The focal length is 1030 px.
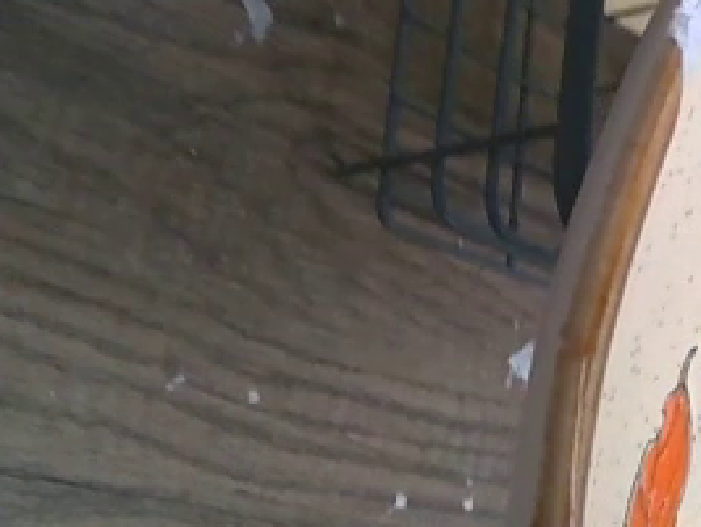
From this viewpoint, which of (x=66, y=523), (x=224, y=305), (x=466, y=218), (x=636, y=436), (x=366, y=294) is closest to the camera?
(x=636, y=436)

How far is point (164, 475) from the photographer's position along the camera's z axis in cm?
29.1

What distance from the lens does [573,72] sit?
0.240 metres

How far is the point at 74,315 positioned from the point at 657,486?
19.9 cm

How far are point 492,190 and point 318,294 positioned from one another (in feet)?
0.274

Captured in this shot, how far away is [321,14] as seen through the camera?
0.338 meters

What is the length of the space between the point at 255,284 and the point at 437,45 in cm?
11.9

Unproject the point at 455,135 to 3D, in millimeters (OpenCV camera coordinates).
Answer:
(39, -47, 374)

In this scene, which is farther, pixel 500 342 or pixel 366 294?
pixel 500 342

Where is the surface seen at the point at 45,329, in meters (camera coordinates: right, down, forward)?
(-0.075, 0.016, 0.274)

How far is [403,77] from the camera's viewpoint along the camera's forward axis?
361 millimetres

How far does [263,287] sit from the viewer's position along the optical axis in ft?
1.037

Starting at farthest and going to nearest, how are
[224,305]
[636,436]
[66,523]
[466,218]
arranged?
[466,218] → [224,305] → [66,523] → [636,436]

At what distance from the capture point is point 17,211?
0.889ft

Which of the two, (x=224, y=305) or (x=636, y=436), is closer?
(x=636, y=436)

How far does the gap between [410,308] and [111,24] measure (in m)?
0.133

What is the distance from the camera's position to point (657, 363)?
10.3 cm

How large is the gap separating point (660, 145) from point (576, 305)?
0.56 inches

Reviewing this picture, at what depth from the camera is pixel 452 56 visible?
371mm

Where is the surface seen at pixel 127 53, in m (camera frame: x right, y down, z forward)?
(-0.060, -0.057, 0.293)

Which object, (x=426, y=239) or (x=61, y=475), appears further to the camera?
(x=426, y=239)

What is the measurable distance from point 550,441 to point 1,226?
219 mm

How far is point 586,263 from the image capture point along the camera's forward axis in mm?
76
